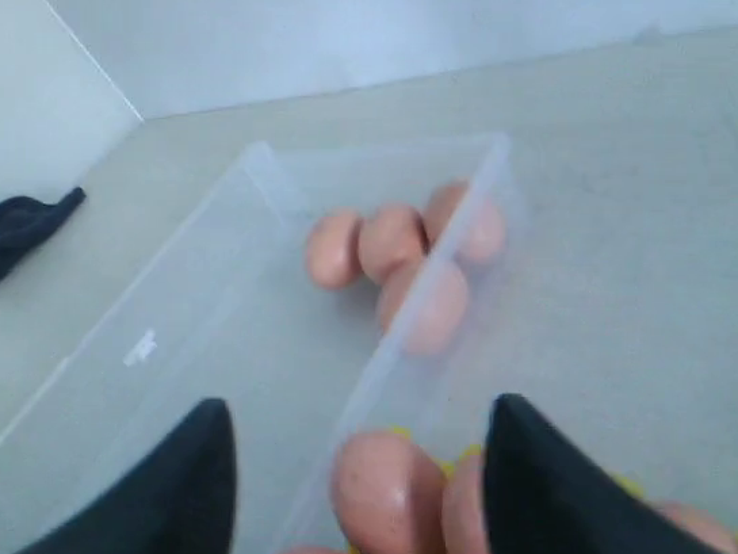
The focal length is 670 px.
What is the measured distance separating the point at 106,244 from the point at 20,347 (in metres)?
0.147

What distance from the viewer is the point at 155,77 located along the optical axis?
36.12 inches

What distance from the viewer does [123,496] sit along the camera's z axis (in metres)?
0.084

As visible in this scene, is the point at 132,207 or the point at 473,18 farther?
the point at 132,207

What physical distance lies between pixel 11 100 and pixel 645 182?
87.2 cm

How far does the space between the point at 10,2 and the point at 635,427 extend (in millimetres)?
970

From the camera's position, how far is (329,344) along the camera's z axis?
1.346 feet

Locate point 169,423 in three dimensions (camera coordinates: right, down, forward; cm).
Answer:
(-13.0, 9.5, 43.7)

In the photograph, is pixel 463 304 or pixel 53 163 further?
pixel 53 163

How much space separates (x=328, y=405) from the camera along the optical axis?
1.226 ft

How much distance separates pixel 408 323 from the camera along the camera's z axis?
0.299 meters

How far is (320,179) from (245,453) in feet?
0.656

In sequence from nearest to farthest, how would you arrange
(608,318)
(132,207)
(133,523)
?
(133,523) < (608,318) < (132,207)

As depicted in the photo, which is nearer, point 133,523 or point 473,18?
point 133,523

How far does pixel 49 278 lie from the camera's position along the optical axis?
2.527 ft

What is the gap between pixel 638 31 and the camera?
0.471 metres

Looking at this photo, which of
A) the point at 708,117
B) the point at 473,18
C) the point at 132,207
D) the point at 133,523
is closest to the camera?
the point at 133,523

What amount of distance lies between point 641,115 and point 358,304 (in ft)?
0.687

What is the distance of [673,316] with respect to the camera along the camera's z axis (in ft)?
0.987

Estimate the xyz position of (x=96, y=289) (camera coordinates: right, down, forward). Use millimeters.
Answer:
(-275, 12, 673)

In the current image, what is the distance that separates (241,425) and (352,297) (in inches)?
4.13

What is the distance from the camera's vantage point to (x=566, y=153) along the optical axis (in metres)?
0.426

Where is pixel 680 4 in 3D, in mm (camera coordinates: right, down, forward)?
(203, -178, 440)
